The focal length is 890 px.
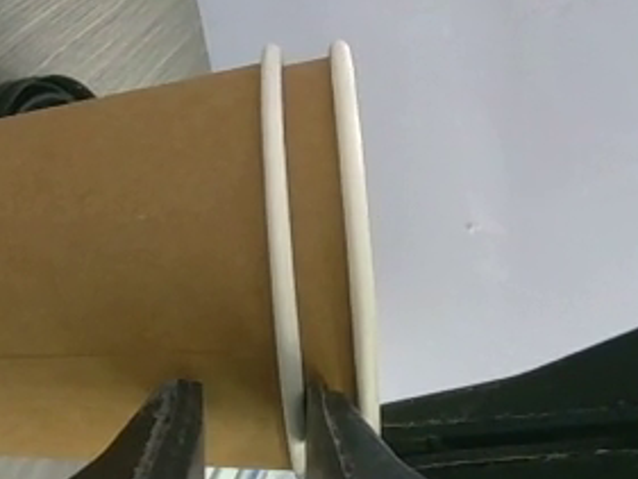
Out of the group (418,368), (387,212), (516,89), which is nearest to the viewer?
(516,89)

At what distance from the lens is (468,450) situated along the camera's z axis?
0.152 meters

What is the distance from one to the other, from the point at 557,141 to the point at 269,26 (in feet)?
0.601

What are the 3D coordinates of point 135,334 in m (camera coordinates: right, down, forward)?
(-0.030, 0.016, 0.145)

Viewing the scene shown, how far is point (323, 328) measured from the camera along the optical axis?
14.0 centimetres

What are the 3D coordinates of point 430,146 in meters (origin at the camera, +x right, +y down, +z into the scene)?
(0.068, -0.057, 0.559)

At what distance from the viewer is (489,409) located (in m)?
0.151

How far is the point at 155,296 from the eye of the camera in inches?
5.64

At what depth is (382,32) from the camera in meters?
0.523

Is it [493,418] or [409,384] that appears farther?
[409,384]

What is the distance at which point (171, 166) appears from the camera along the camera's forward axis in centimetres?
14.8

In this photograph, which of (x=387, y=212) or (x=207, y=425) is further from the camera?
(x=387, y=212)

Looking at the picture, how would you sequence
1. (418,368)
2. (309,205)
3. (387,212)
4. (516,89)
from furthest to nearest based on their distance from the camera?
(418,368), (387,212), (516,89), (309,205)

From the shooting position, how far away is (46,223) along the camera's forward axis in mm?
149

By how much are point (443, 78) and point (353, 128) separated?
15.71 inches

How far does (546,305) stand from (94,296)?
0.497m

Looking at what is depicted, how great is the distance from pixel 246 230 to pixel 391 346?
53.3 cm

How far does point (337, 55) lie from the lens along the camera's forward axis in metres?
0.155

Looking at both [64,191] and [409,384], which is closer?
[64,191]

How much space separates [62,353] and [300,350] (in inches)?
1.62

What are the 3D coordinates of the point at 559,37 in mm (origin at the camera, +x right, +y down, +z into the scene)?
(130, -109, 500)

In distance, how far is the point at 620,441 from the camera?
0.141 metres

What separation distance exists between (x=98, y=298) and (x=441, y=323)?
1.672ft
